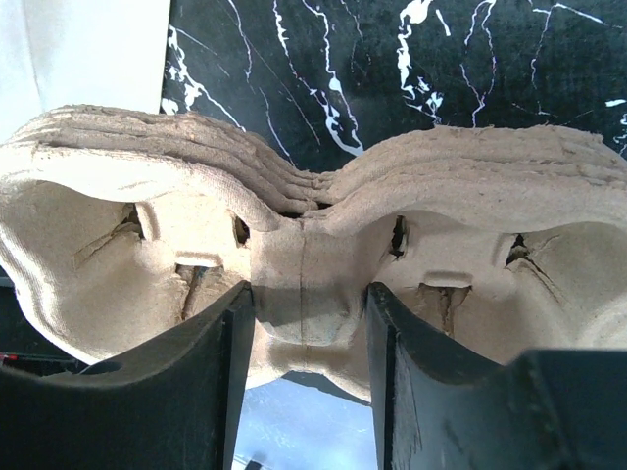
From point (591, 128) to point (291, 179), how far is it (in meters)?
0.128

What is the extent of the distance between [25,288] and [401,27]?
18.0cm

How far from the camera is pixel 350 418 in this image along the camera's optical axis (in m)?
0.465

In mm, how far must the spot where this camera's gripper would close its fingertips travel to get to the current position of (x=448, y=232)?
58

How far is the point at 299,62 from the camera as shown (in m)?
0.224

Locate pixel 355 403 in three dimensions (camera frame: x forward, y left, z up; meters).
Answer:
(0.434, -0.043, -0.174)

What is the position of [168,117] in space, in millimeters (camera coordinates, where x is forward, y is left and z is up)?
(128, 43, 35)

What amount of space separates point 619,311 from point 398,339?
0.076m

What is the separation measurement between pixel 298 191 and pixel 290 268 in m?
0.024

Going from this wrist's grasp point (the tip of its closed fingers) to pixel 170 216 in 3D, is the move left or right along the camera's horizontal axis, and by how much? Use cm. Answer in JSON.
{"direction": "left", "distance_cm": 5.6}

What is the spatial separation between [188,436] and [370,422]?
16.21 inches

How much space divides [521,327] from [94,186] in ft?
0.503

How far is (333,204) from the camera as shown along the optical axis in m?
0.126

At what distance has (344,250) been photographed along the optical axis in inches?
5.00

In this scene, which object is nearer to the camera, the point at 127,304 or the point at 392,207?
the point at 392,207

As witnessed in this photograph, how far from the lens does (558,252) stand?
0.141 m

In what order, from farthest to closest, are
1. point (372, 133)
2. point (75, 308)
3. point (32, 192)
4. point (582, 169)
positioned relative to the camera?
1. point (372, 133)
2. point (75, 308)
3. point (32, 192)
4. point (582, 169)

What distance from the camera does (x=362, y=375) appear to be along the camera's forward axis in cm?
15.4

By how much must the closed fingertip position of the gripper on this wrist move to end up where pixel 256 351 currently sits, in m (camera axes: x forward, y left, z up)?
(0.006, 0.019, -0.023)

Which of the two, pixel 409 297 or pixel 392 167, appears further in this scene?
pixel 409 297

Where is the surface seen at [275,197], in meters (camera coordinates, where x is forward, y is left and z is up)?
(0.122, 0.011, 0.011)

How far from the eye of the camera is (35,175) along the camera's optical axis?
0.410 ft

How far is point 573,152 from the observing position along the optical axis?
0.349 ft

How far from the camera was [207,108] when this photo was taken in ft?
0.932

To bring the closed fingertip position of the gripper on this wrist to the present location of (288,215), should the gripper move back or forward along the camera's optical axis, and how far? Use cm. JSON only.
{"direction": "back", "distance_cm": 2.5}

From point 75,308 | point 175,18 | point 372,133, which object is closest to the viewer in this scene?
point 75,308

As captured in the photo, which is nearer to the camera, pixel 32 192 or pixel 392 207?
pixel 392 207
